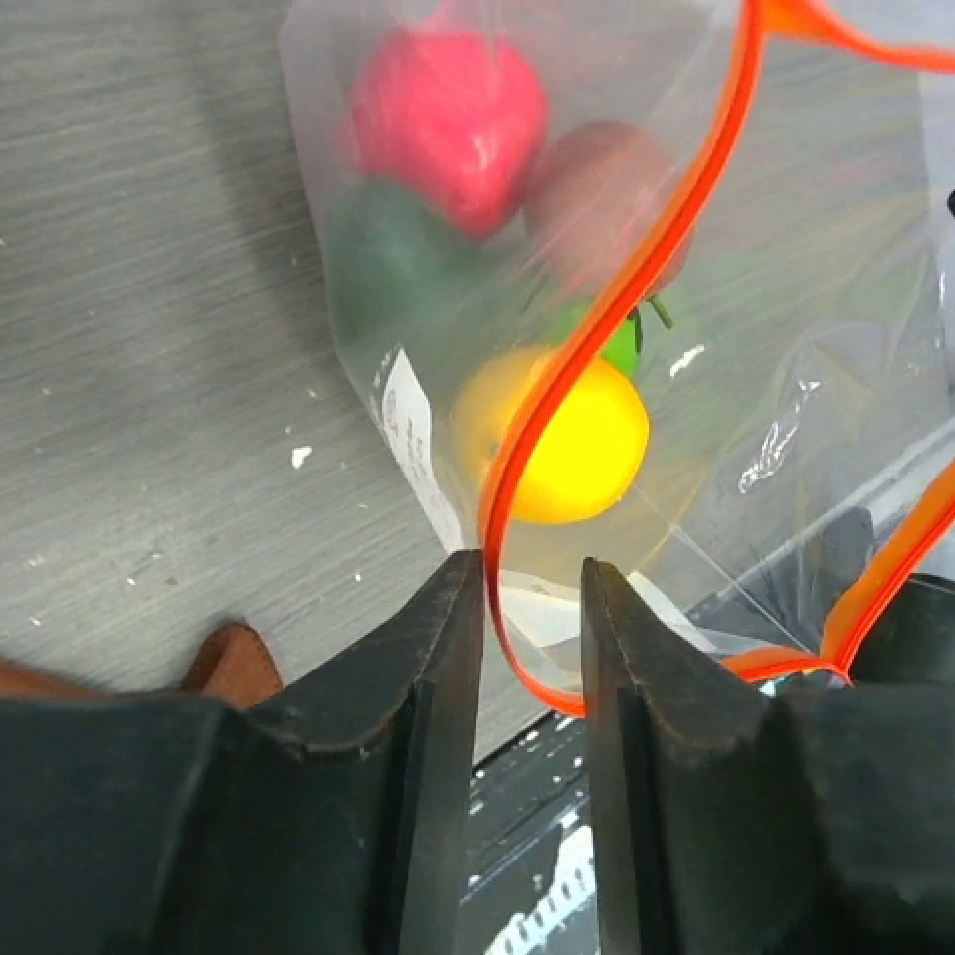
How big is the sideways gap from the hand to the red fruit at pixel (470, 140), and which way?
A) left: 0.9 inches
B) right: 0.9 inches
A)
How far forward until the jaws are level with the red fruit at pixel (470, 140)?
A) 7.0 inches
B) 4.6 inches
A)
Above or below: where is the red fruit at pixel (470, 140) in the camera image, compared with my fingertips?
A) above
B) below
A)
